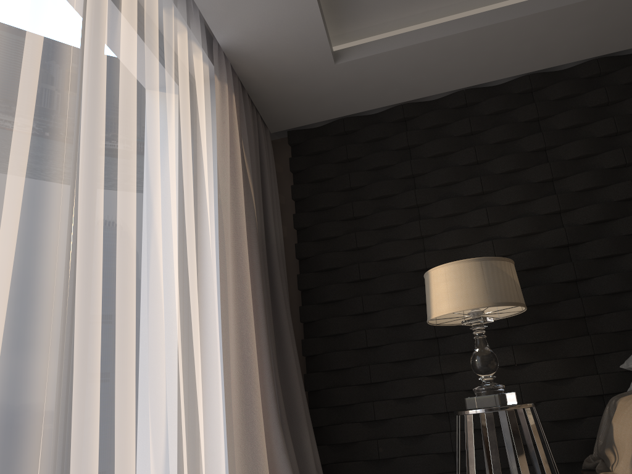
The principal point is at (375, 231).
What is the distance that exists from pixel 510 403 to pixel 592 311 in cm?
81

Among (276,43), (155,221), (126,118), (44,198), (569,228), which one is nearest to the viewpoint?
(44,198)

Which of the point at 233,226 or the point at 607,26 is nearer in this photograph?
the point at 233,226

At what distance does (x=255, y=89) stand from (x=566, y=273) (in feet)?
6.71

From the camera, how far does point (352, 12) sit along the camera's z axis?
2.91 metres

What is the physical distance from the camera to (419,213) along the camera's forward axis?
330 centimetres

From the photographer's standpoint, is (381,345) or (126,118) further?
(381,345)

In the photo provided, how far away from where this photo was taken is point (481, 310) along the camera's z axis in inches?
109

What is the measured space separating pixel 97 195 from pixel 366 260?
1.99 metres

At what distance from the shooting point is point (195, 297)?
208cm

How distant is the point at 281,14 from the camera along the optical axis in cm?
262

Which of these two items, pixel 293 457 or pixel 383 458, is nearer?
pixel 293 457

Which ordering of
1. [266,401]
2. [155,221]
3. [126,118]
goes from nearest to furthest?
[126,118] < [155,221] < [266,401]

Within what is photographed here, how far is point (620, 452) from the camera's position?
2.18m

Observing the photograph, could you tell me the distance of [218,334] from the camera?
2353 millimetres

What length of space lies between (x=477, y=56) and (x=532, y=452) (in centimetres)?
211

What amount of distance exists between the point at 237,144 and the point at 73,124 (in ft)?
4.36

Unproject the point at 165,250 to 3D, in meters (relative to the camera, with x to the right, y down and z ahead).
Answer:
(-0.75, 0.07, 1.92)

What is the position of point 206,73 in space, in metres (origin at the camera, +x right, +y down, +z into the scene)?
(-0.82, -0.76, 2.62)

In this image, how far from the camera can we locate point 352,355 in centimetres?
313

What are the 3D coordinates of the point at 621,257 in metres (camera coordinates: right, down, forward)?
(1.33, 0.14, 2.92)

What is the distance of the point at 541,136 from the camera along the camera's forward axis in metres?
3.19

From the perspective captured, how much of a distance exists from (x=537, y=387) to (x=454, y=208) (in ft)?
3.57
